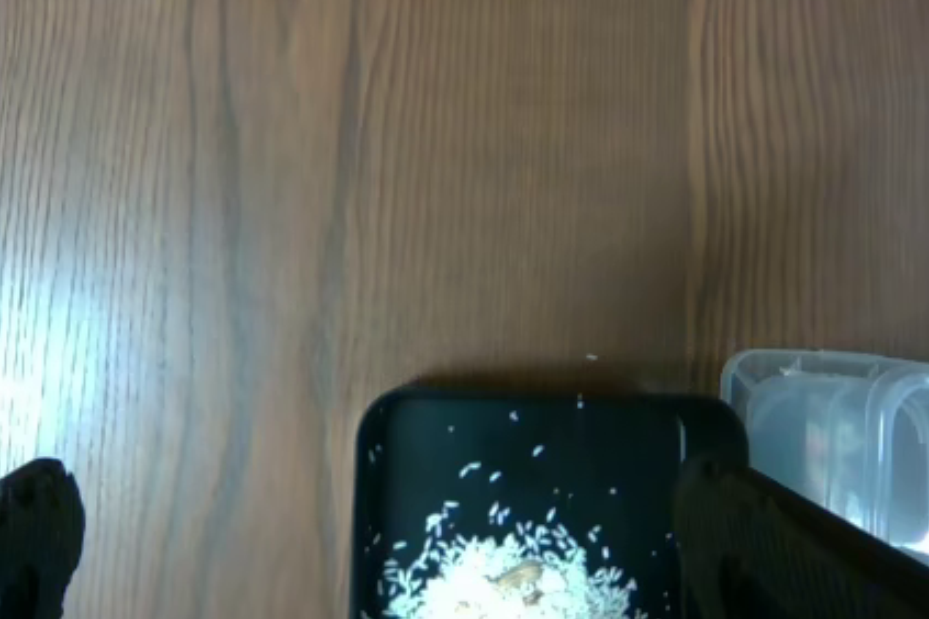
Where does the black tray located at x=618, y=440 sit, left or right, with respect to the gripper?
right
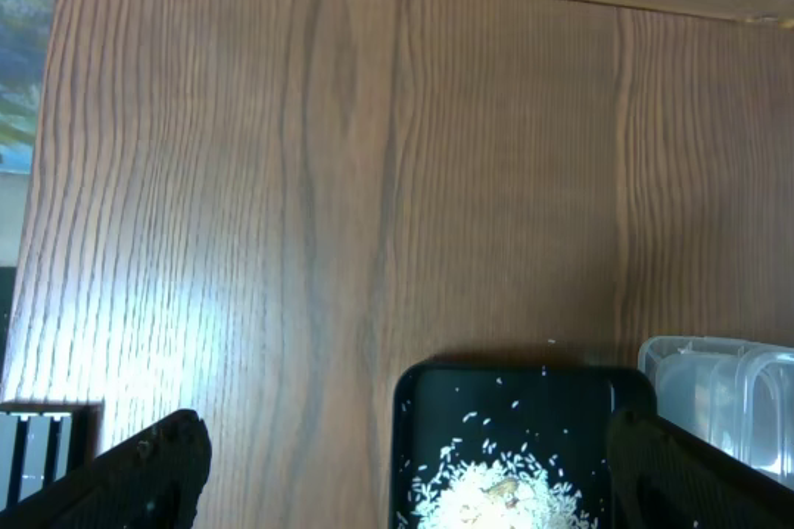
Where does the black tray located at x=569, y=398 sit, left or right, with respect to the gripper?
right
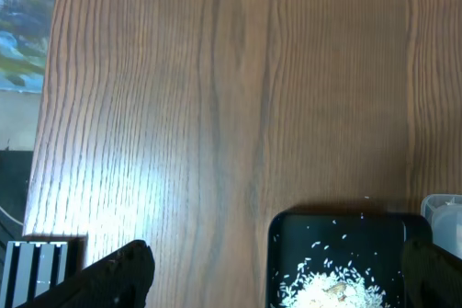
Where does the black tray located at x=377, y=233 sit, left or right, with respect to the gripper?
right
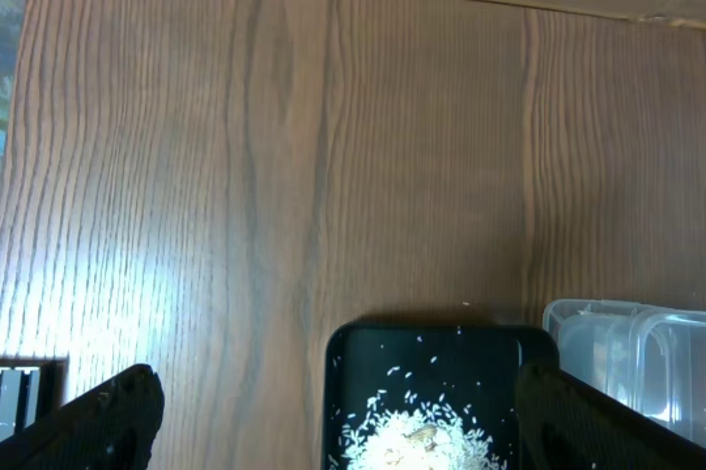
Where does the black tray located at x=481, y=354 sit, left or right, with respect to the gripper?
right
